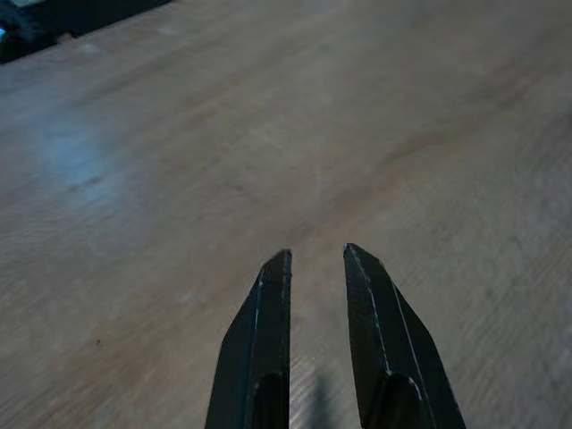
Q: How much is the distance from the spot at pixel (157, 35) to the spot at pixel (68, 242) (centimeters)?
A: around 26.3 cm
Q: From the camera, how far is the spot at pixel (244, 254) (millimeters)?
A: around 196 mm
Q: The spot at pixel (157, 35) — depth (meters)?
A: around 0.377 m
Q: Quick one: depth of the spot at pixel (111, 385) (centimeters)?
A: around 15.6 cm
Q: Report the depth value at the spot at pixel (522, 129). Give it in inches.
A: around 9.5 in
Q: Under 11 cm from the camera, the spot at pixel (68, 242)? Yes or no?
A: no
